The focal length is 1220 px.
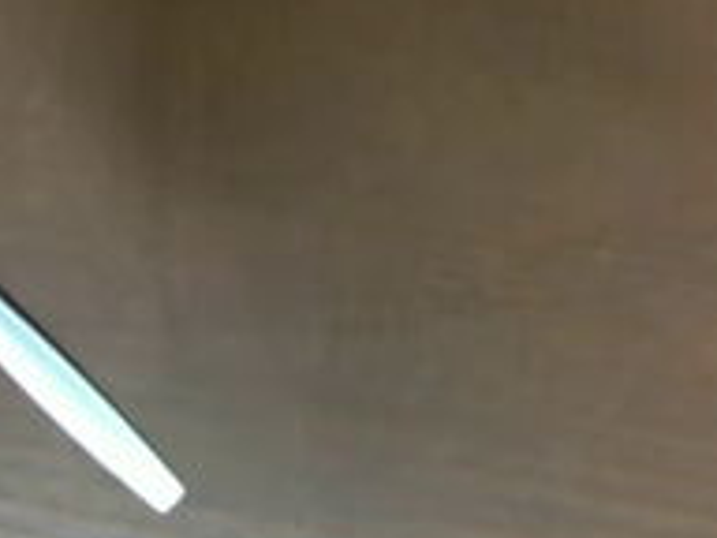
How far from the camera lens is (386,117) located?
1.023ft

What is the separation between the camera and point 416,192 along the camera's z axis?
312mm

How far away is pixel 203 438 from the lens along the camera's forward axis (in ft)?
0.996

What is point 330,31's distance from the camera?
1.020ft

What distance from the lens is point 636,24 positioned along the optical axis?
321 mm

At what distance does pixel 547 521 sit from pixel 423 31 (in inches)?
5.06

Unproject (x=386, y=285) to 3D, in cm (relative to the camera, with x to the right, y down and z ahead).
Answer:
(0.7, 0.4, 31.1)

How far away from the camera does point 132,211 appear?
0.994 ft

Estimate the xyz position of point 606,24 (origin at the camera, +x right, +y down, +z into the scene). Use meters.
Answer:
(0.065, -0.065, 0.320)

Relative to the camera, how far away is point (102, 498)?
11.81 inches

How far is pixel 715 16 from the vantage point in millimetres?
324

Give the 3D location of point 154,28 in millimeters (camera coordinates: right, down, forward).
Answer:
(-52, -62, 305)

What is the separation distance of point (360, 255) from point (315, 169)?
25mm

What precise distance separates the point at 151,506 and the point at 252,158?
0.294 feet

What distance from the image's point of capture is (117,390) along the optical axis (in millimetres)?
301

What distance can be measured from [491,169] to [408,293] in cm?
3.8

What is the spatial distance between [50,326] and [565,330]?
13.0cm
